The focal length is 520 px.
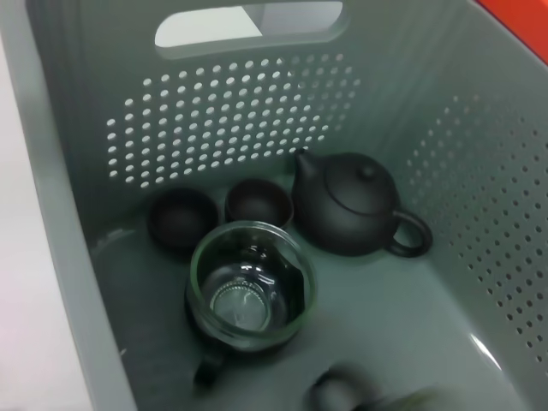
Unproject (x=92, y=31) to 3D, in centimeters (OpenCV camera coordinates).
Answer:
(-8.4, -7.9, 23.5)

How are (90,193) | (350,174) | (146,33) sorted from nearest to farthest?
(146,33), (90,193), (350,174)

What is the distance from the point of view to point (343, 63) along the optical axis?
33.0 cm

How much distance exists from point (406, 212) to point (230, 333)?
0.512 feet

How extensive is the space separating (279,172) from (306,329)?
121 millimetres

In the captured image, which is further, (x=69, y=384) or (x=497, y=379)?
(x=497, y=379)

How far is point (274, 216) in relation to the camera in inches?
14.48

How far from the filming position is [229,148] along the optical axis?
350mm

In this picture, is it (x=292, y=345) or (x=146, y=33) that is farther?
(x=292, y=345)

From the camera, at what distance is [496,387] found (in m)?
0.34

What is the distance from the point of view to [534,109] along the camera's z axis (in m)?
0.29

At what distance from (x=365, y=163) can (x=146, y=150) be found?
0.490 ft

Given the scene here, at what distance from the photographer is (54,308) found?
311mm

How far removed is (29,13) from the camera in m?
0.18

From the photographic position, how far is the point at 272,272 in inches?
13.24

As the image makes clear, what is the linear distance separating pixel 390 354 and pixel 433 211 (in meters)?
0.10

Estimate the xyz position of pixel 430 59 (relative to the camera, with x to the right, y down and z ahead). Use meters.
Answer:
(0.094, -0.092, 0.327)

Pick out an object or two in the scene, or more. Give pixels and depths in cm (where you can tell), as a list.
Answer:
- glass cup (247, 295)
- dark teapot (352, 206): 34.7 cm
